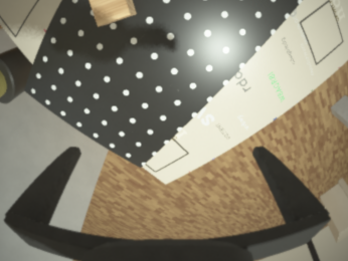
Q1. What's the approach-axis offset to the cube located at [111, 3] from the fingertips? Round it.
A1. About 5 in.

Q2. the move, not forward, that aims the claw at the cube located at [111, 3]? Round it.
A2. 2 in to the left and 4 in up.

